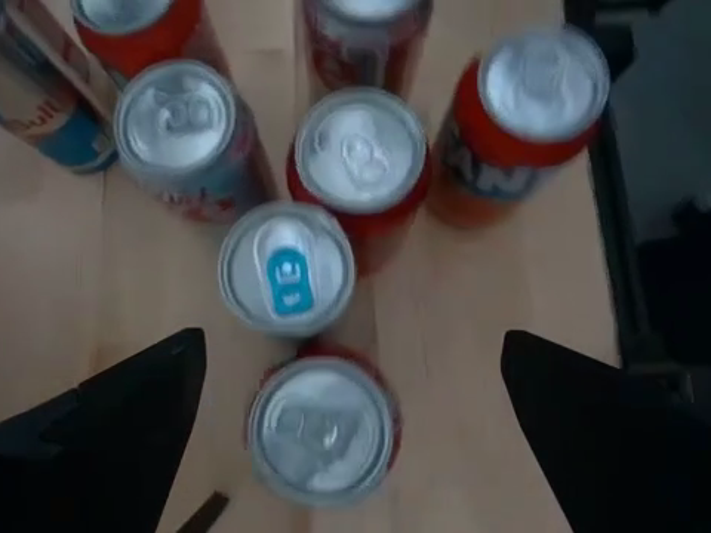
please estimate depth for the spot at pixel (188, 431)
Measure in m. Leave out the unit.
0.093
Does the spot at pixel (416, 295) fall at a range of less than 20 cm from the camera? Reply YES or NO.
NO.
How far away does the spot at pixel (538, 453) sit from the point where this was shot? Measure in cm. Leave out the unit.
9.6
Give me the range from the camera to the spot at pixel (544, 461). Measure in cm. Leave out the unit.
9.5
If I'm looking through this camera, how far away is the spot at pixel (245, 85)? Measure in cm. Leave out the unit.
34.1
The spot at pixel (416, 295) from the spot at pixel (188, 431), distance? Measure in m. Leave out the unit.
0.233
